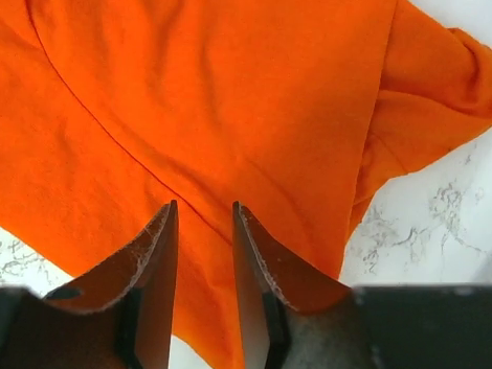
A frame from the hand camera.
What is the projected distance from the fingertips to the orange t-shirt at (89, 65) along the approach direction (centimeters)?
8.1
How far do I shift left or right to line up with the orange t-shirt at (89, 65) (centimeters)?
left: 5.5
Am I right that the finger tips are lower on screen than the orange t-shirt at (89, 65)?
yes
